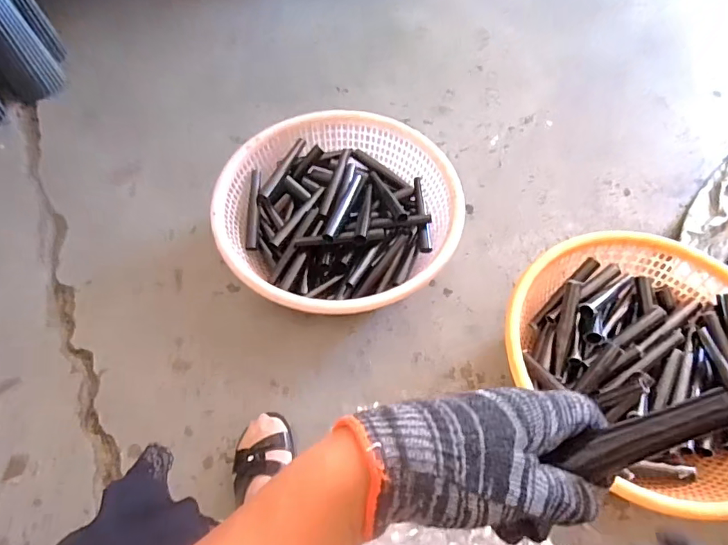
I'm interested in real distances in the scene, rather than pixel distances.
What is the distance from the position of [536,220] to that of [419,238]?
0.843 ft

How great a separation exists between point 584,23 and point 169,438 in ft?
4.63

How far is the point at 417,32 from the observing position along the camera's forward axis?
122.7 cm

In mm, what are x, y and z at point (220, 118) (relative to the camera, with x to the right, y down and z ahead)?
(-307, -328, 1043)

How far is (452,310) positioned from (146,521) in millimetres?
630

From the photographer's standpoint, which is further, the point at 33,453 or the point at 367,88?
the point at 367,88

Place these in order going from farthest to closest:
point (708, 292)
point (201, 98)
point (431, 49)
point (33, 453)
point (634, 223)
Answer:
point (431, 49), point (201, 98), point (634, 223), point (708, 292), point (33, 453)

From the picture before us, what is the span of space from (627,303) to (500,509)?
0.69 metres

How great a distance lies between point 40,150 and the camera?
99.9 cm

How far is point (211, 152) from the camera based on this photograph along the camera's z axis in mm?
1003

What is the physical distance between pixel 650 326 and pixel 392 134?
0.53 meters

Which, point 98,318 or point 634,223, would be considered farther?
point 634,223

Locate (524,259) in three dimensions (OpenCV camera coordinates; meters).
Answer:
(0.294, -0.023, 0.885)

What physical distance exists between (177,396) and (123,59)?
81.9cm

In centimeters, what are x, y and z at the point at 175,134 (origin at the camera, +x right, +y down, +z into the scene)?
(-39.4, -28.6, 101.3)

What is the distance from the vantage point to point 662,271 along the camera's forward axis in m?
0.80

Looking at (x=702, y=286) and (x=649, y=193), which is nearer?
(x=702, y=286)

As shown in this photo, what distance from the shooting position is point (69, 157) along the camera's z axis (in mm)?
986

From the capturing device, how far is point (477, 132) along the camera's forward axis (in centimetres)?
104.7

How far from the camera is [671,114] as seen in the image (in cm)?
111.0

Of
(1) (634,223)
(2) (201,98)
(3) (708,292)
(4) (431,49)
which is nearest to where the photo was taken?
(3) (708,292)

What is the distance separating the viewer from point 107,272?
86.1cm

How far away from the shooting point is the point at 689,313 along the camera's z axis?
73.1 cm
